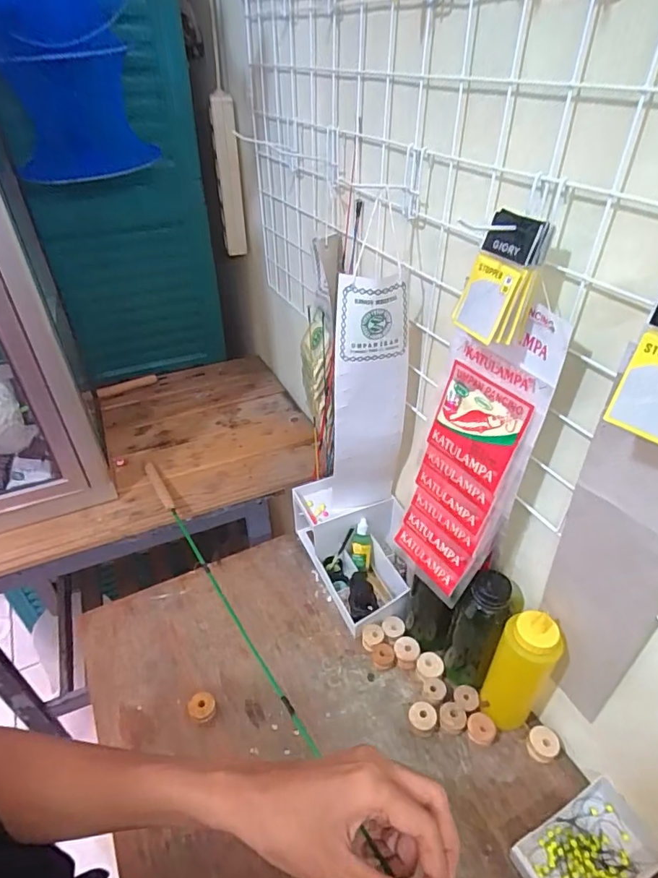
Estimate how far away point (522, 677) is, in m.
0.555
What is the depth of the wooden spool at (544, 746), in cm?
60.1
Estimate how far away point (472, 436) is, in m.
0.513
